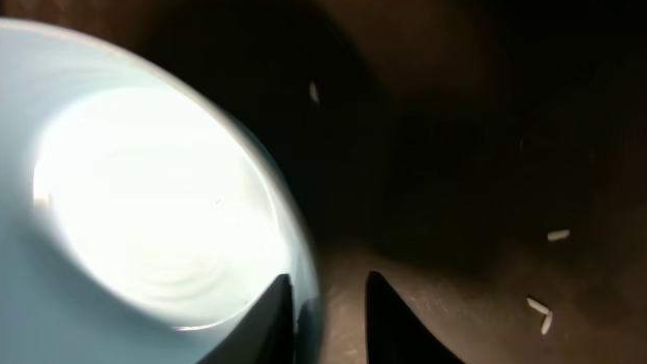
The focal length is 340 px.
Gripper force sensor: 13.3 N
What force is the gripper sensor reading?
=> 13.3 N
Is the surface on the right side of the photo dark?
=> Yes, it's dark.
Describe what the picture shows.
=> A pale, shiny round dish sits partly in view on a dark brown surface with a few small white grains scattered on it, and two black gripper tips reach in from the bottom edge.
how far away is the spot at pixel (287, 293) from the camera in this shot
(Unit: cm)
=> 8 centimeters
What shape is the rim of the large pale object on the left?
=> Rounded, like a circle or oval
